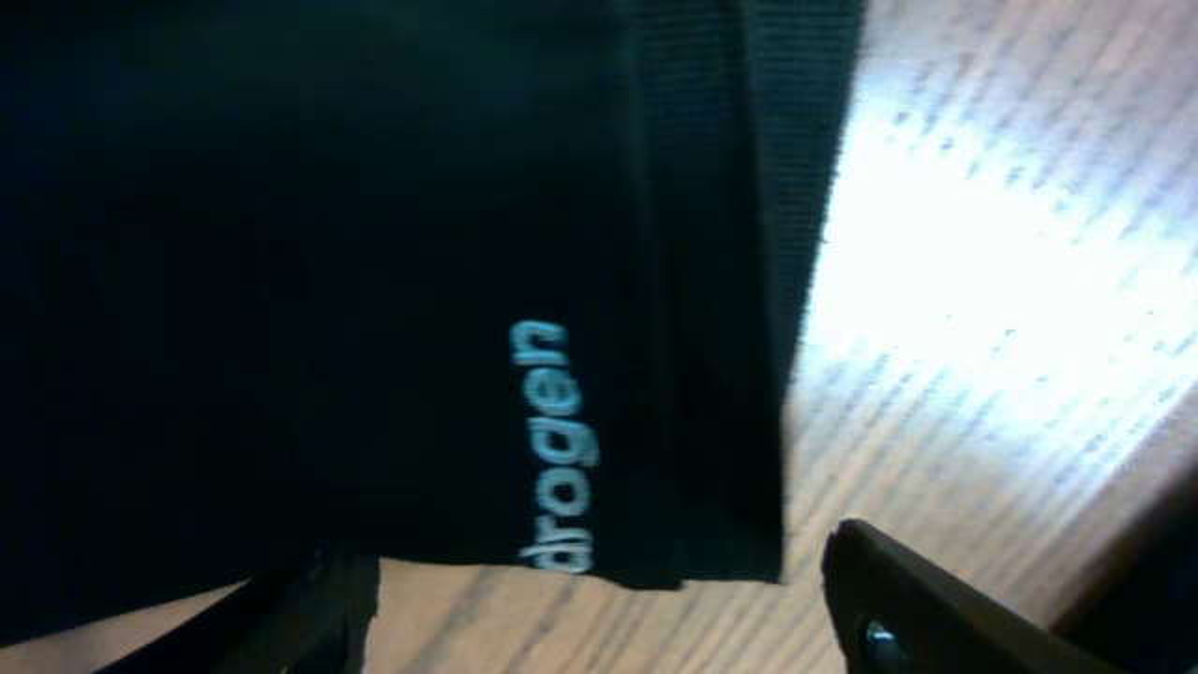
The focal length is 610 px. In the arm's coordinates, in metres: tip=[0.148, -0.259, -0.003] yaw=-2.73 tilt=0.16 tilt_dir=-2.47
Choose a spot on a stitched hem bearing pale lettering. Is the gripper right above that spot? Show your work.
Stitched hem bearing pale lettering: at (545, 440)
Where the gripper would land: (597, 553)
Gap right in the picture: about -0.008 m
Gap up in the picture: about 0.026 m
Picture right, in the arm's axes = (cos(yaw), sin(yaw)) = (cos(-2.73), sin(-2.73)) = (-0.916, -0.400)
Picture up, in the arm's axes = (-sin(yaw), cos(yaw)) = (0.400, -0.916)
Move = gap right * picture right + gap up * picture up = -0.008 * (-0.916, -0.400) + 0.026 * (0.400, -0.916) = (0.018, -0.021) m
New position = tip + move = (0.148, -0.259) + (0.018, -0.021) = (0.166, -0.280) m
Distance to move = sqrt(0.018^2 + (-0.021)^2) = 0.028 m
Lined up (within 0.02 m)? 0.028 >= 0.02, so no
